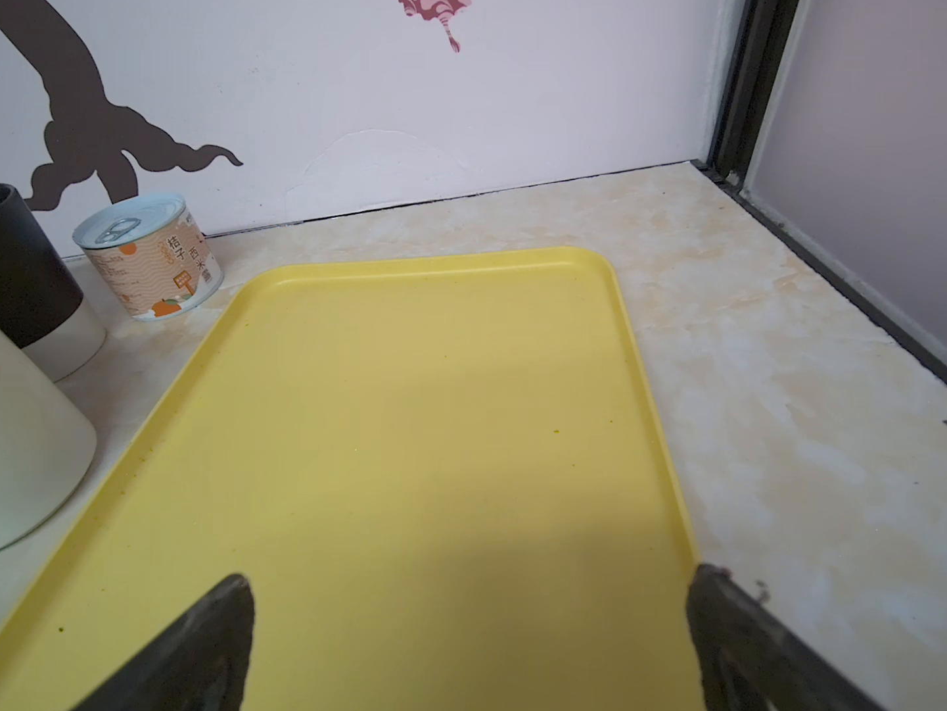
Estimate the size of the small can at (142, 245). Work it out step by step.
Real size ≈ 9.1 cm
Edges: (119, 202), (178, 312)
Size in pixels = √((178 - 119)² + (312 - 202)²) = 125 px
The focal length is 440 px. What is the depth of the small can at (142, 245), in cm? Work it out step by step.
Distance from the camera = focal length · real size / size in pixels = 440 · 9.1 / 125 = 32.0 cm
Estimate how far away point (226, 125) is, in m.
0.421
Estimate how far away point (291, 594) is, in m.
0.182
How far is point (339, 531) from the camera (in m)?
0.198
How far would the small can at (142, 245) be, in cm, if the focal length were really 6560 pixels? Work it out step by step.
Distance from the camera = focal length · real size / size in pixels = 6560 · 9.1 / 125 = 477.6 cm
